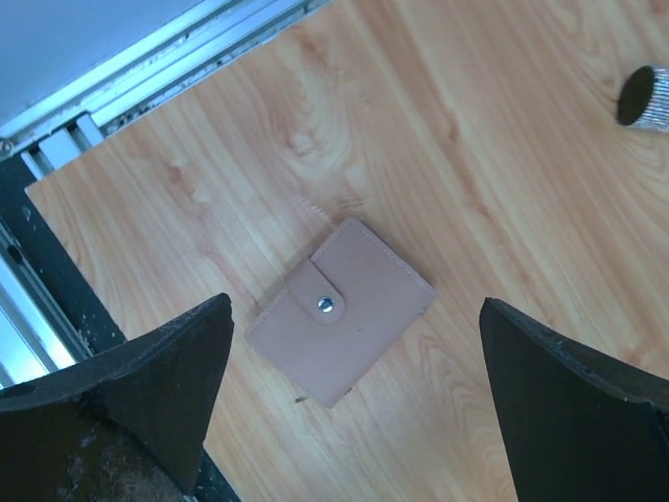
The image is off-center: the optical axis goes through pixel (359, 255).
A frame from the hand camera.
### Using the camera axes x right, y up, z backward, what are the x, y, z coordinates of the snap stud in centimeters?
(-2.1, -3.1, -28.6)

